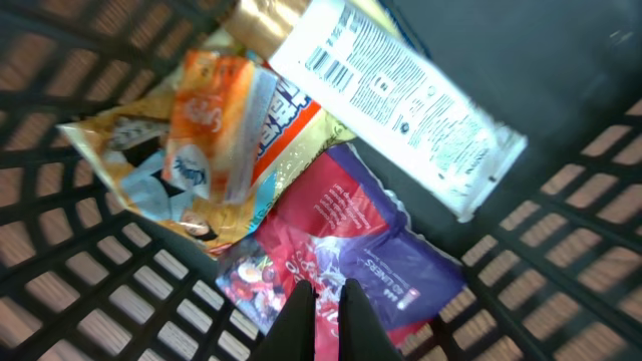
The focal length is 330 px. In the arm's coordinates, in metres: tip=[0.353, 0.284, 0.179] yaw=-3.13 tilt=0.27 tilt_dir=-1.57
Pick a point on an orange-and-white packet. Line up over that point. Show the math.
Orange-and-white packet: at (226, 89)
Going straight down, the gripper lands at: (320, 205)
Error right in the picture ≈ -0.049 m
Error up in the picture ≈ 0.066 m
Picture right, in the arm's axes = (cos(yaw), sin(yaw)) = (cos(-3.13), sin(-3.13)) = (-1.000, -0.012)
Picture up, in the arm's axes = (-sin(yaw), cos(yaw)) = (0.012, -1.000)
Move = error right × picture right + error up × picture up = -0.049 × (-1.000, -0.012) + 0.066 × (0.012, -1.000) = (0.050, -0.065) m
Goal = tip + move = (0.353, 0.284) + (0.050, -0.065) = (0.403, 0.219) m
Length of the move = √(0.050² + (-0.065)²) = 0.082 m
Lined up before the move (within 0.02 m)? 0.082 ≥ 0.02, so no
